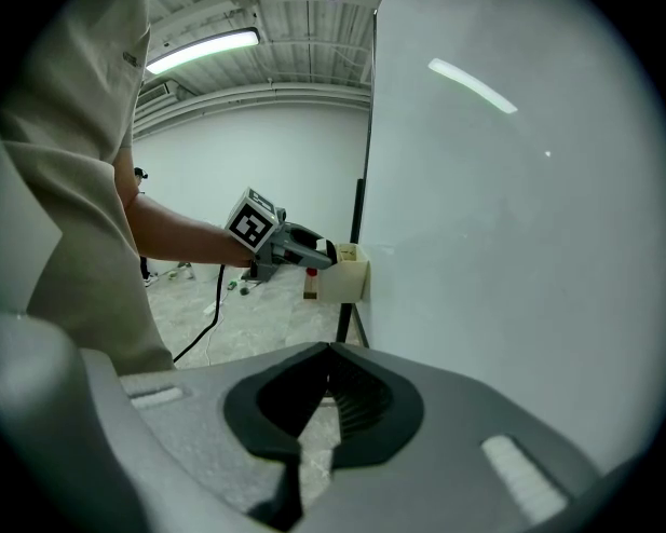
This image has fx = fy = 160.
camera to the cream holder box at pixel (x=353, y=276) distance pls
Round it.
Close to 13 in.
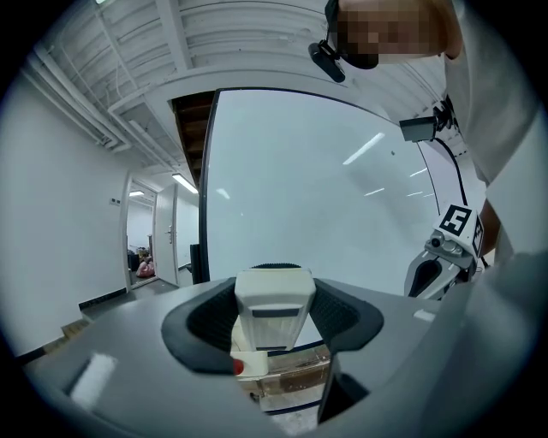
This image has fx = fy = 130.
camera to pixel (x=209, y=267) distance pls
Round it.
Close to 11 in.
